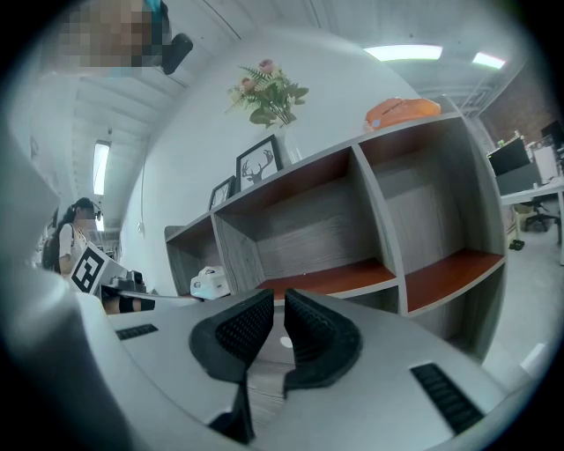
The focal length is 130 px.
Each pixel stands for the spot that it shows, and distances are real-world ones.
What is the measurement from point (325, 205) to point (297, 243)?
0.119 meters

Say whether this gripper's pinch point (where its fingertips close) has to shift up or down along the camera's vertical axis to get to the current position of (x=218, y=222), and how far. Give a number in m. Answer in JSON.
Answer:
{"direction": "up", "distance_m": 0.057}

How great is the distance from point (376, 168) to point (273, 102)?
0.915ft

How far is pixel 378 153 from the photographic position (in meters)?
0.202

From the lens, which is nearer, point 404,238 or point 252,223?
point 404,238

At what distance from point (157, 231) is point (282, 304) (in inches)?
43.11

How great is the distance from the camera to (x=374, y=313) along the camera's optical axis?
2.25 inches

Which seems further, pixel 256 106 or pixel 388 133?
pixel 256 106

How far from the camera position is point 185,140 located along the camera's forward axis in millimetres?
643

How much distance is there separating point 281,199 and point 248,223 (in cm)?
12.7

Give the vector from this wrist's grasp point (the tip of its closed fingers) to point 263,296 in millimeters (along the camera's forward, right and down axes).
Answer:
(-14, -7, 2)

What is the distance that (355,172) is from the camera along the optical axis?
207 mm

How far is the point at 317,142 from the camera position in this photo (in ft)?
1.024

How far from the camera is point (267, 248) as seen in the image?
380 millimetres

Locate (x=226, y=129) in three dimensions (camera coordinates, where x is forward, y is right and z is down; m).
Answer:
(0.478, -0.235, -0.409)

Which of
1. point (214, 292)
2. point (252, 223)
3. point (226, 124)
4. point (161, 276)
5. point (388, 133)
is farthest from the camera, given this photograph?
point (161, 276)

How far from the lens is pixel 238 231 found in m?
0.344

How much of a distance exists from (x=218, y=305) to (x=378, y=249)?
0.901 ft

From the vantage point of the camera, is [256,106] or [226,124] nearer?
[256,106]

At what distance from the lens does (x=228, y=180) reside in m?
0.432

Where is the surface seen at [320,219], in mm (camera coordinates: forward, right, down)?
(317, 94, -10)

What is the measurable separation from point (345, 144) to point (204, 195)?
0.540 metres

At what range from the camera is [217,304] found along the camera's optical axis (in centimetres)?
6.9

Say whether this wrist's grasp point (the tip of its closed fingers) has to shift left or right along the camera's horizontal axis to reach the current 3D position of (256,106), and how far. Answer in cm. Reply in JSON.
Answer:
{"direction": "left", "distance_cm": 5.0}

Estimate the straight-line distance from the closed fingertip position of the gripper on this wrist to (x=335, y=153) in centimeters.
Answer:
20.1

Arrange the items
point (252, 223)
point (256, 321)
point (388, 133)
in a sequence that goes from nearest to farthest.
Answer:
point (256, 321) → point (388, 133) → point (252, 223)

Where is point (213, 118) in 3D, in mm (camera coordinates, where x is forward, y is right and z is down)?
(530, -346, -539)
